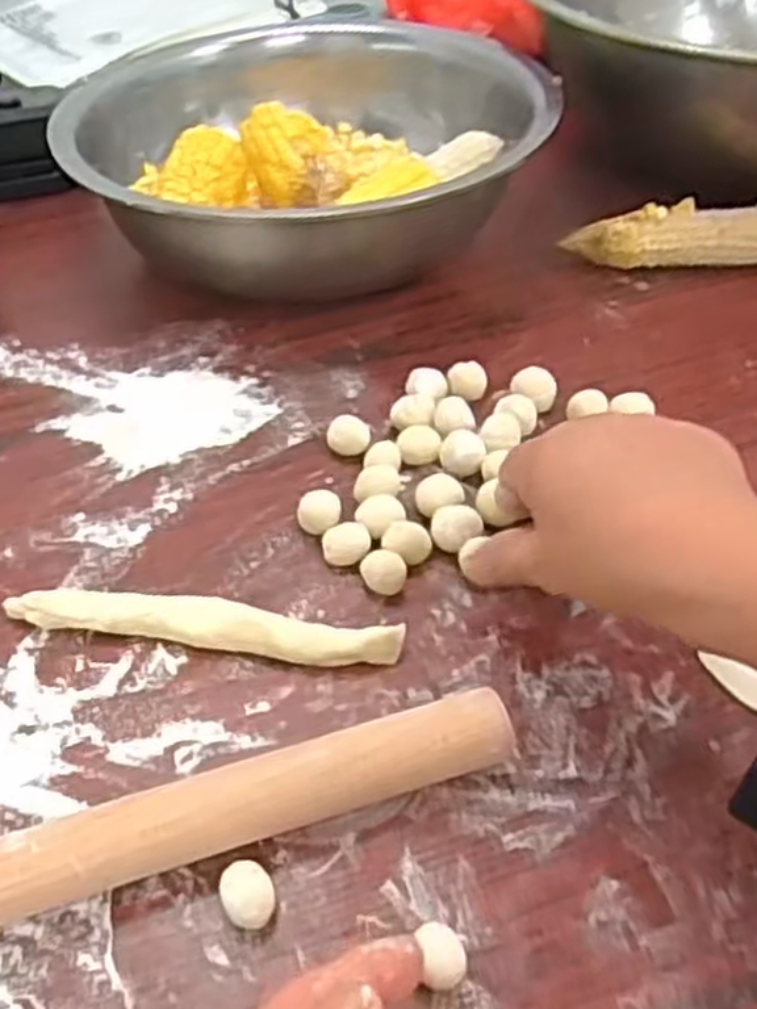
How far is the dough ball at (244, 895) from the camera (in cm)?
32.9
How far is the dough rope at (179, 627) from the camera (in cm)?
41.5
